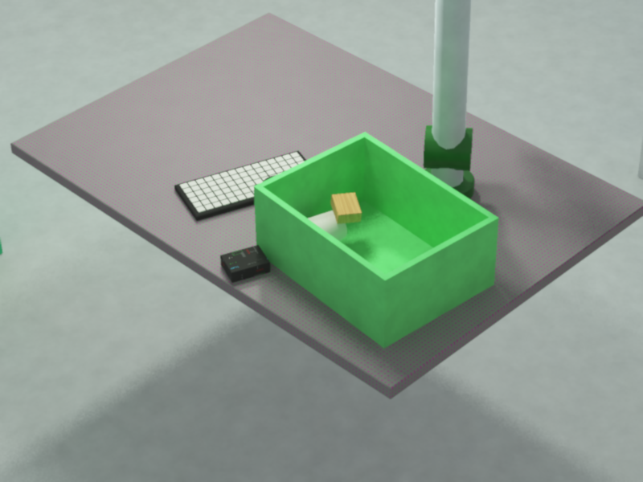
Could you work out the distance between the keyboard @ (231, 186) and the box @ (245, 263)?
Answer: 29 cm
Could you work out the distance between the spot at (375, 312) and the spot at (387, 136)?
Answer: 72 cm
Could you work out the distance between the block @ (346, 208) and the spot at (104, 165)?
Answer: 63 cm
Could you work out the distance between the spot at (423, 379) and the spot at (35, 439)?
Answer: 98 cm
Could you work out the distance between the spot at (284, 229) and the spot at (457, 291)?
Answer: 37 cm
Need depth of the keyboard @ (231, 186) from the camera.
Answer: 365 cm
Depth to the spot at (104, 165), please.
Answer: 374 cm
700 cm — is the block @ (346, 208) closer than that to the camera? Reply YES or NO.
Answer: YES
